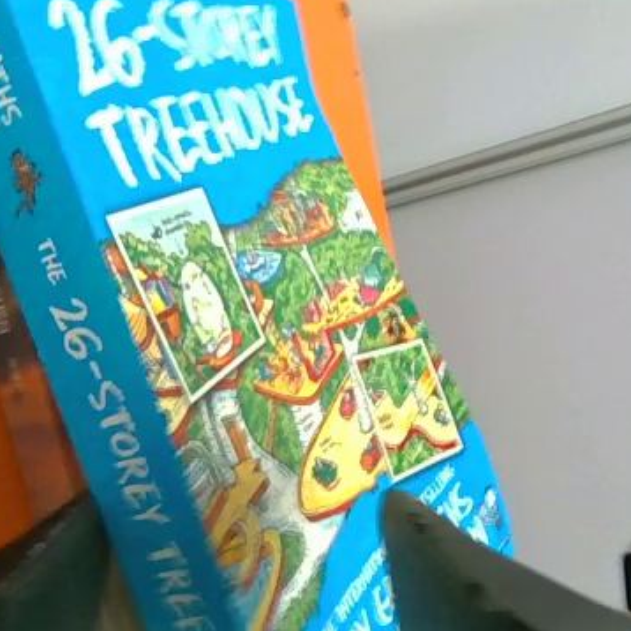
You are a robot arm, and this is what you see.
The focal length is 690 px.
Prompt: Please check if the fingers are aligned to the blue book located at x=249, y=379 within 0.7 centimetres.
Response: nope

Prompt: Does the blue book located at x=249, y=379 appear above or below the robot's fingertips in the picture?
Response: above

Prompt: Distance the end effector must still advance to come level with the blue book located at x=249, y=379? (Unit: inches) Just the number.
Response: 0.8

